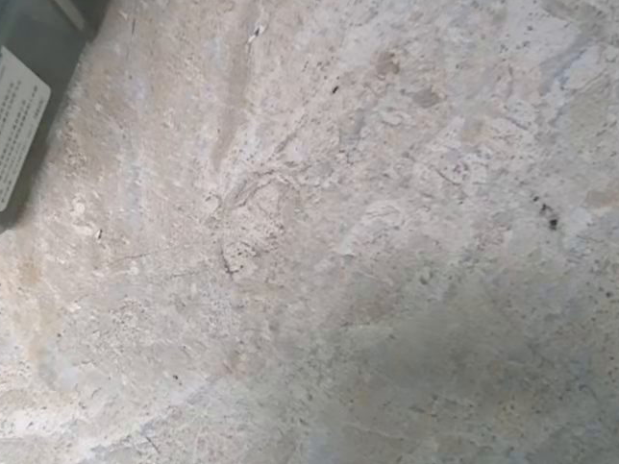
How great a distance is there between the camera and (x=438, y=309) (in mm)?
166

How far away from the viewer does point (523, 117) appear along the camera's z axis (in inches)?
6.86

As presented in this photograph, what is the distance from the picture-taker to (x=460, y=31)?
180 millimetres

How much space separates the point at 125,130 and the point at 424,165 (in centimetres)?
8.2

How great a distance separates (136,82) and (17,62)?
0.132ft

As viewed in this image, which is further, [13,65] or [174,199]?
[174,199]

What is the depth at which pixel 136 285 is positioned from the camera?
172 mm

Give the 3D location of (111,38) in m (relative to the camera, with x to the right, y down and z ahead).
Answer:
(-0.059, -0.054, 0.188)

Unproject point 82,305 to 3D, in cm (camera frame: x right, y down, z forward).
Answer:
(-6.4, 1.9, 17.2)

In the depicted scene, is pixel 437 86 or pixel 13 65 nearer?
pixel 13 65

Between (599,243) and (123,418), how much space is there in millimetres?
122

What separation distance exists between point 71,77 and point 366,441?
4.92 inches

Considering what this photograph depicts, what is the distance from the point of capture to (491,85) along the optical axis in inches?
6.96

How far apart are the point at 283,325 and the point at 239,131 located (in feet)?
0.168

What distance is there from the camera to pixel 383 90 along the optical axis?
17.9 cm

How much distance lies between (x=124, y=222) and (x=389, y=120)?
7.5 cm

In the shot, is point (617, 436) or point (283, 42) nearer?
point (617, 436)

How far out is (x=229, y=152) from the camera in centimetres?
17.8

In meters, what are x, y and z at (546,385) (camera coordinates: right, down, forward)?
(0.052, 0.033, 0.161)

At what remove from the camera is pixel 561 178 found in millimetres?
171

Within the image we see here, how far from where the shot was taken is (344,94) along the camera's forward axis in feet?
0.587
